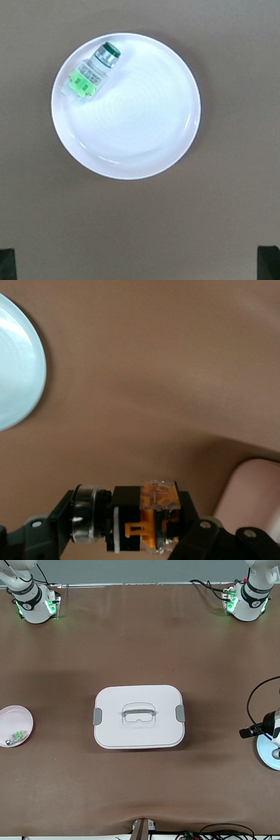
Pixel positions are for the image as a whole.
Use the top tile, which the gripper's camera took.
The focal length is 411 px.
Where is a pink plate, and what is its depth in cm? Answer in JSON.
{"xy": [130, 146], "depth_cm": 52.6}
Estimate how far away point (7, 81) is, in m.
0.518
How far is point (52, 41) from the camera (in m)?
0.504
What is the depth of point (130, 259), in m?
0.564
